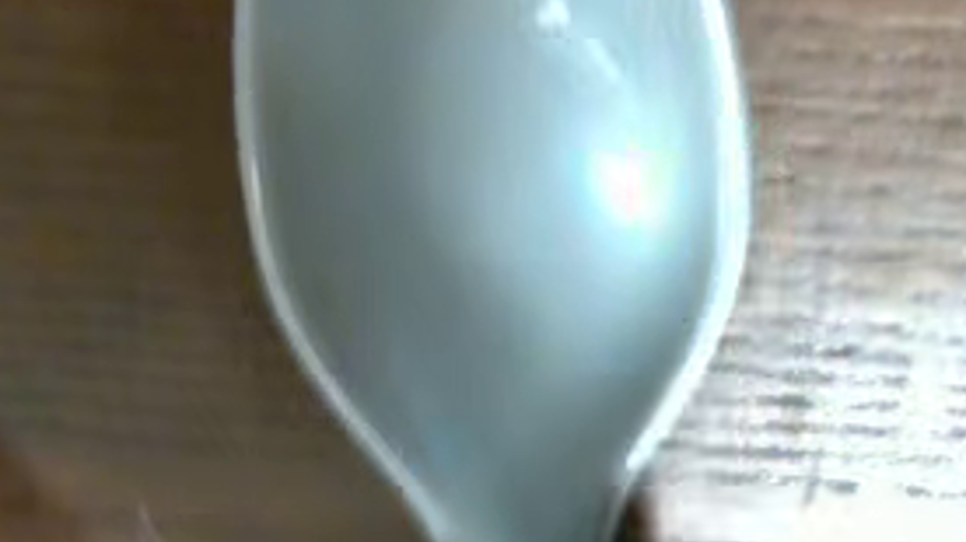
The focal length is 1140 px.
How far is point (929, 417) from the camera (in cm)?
9.3
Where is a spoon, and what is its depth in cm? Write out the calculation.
Pixel: (488, 75)
Edges: (267, 290), (745, 253)
Apparent span = √((745 − 267)² + (290 − 253)²) = 479 px
Actual span ≈ 3.6 cm
Distance = focal length × actual span / apparent span = 1140 × 3.6 / 479 = 8.6 cm
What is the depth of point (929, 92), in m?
0.083
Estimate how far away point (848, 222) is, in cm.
8.6
